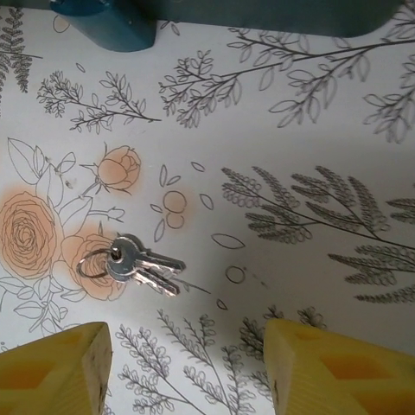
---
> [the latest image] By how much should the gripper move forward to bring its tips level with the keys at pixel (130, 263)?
~37 millimeters
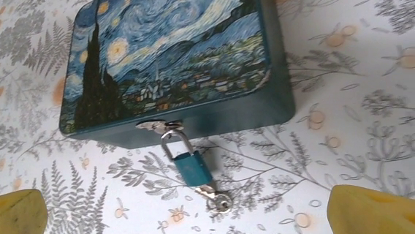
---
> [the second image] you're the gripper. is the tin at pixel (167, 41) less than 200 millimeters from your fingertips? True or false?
true
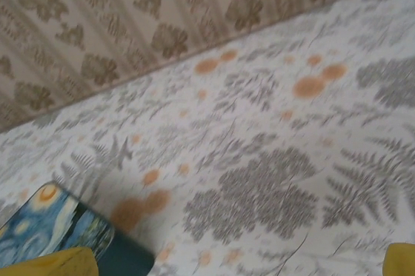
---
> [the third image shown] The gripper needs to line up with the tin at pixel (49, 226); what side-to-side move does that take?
left: 175 millimeters
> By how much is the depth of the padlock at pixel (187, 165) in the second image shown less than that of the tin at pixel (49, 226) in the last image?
55 millimeters
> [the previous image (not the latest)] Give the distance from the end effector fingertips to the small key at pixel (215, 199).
~133 millimeters
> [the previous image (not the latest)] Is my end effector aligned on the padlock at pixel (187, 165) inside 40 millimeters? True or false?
false
